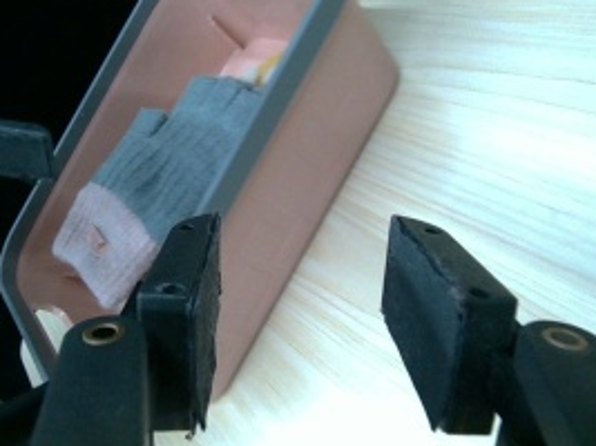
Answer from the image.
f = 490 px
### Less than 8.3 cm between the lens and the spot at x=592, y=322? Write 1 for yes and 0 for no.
0

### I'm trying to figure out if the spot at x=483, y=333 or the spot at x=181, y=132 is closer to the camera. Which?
spot at x=483, y=333

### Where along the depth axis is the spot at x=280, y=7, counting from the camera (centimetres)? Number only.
32.9

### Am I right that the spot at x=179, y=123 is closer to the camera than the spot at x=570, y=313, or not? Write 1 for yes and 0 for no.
0

